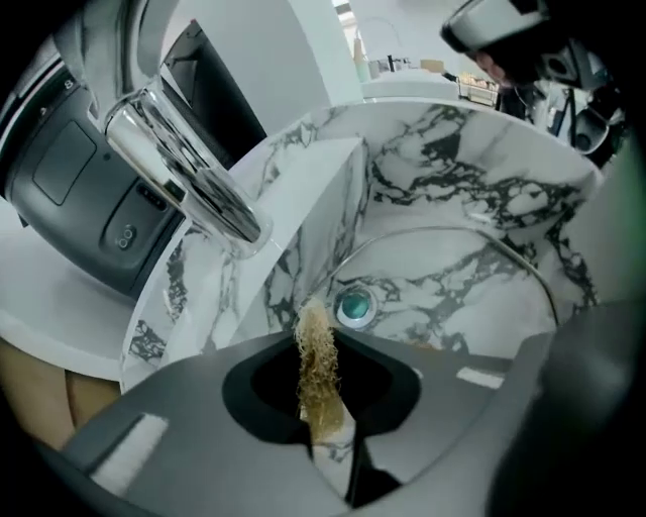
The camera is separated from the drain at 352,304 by 7.9 inches.
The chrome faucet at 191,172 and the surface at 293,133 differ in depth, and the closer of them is the chrome faucet at 191,172.
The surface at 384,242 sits 9.0 inches from the camera.
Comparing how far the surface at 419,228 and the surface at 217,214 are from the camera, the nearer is the surface at 217,214.
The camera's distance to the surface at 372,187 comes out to 9.8 inches.
